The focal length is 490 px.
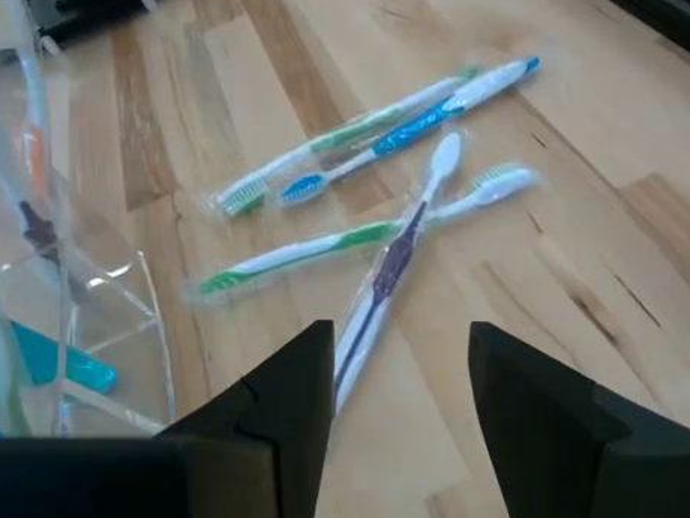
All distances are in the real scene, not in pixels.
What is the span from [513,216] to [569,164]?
0.045 metres

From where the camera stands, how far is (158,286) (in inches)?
11.23

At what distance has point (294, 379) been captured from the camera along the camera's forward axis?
76mm

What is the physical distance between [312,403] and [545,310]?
16.9 cm

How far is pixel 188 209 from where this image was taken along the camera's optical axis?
314mm

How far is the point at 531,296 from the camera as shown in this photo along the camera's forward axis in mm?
224

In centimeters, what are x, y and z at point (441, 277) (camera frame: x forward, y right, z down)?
(24.2, 4.8, 0.9)

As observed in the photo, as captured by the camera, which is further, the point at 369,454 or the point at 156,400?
the point at 156,400

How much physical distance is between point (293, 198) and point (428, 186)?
80mm

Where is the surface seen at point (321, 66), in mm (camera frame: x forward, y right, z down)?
(360, -17, -142)

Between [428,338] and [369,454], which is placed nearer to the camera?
[369,454]

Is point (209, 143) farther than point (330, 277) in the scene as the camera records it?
Yes

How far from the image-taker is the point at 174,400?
0.242m

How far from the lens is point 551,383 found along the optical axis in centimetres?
7.3

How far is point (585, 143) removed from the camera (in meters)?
0.263

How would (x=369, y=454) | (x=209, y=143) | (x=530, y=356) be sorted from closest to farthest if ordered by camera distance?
(x=530, y=356), (x=369, y=454), (x=209, y=143)

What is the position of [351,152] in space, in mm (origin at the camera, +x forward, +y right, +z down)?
(302, 4, -66)

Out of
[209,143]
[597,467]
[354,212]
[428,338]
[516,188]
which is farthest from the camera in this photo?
[209,143]

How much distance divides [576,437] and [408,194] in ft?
0.727

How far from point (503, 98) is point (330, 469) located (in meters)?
0.233

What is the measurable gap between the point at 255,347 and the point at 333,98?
0.605 feet

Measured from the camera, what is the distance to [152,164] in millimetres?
348

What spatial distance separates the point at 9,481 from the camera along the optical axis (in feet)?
0.118
